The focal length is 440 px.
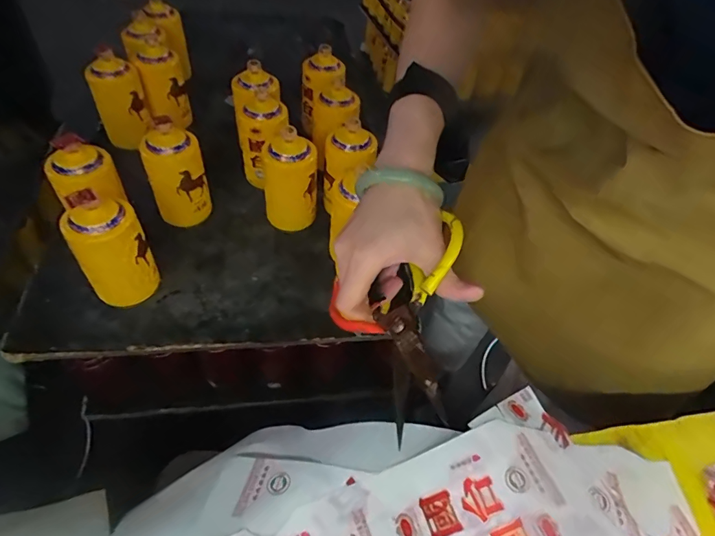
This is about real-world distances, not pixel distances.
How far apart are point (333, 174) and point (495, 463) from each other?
20.50 inches

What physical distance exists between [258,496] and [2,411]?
0.603 metres

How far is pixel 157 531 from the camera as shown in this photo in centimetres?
34.2

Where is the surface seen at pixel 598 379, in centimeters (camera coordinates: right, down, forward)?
(33.3, 15.4, 60.6)

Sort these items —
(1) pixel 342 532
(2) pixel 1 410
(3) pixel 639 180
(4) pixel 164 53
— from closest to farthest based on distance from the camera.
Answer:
(1) pixel 342 532
(3) pixel 639 180
(2) pixel 1 410
(4) pixel 164 53

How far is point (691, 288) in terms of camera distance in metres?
0.438

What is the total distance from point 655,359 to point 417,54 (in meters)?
0.415

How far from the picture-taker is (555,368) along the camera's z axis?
636mm

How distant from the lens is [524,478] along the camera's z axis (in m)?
0.363

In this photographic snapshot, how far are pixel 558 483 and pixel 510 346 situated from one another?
30.3 centimetres

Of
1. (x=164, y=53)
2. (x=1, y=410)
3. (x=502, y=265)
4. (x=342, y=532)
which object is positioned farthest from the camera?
(x=164, y=53)

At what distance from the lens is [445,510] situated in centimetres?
35.9

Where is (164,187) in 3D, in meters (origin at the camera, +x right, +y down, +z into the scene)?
(-0.313, -0.131, 0.711)

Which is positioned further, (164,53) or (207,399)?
(164,53)

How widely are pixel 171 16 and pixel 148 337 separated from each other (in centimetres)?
86.3

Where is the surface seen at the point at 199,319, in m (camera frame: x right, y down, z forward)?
(-0.247, 0.080, 0.683)

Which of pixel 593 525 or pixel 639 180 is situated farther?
pixel 639 180

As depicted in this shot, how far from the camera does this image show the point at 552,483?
367 millimetres

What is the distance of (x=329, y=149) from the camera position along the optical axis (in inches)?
29.33

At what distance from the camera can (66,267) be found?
747 mm

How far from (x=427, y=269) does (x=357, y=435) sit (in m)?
0.170

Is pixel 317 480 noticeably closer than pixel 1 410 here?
Yes

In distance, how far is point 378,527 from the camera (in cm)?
34.8
